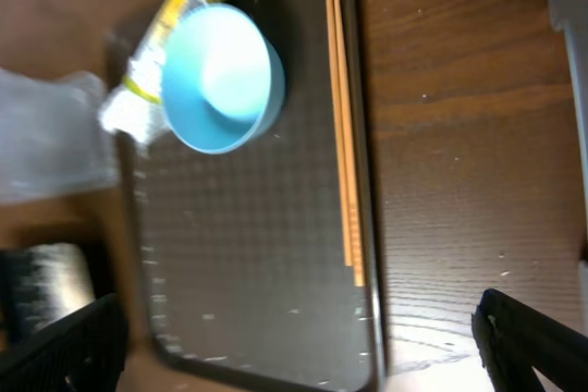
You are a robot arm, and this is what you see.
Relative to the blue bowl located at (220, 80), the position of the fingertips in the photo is lower.
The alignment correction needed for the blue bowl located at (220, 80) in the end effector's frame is 0.075 metres left and 0.030 metres up.
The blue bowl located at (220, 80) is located 0.297 metres from the end effector's fingertips.
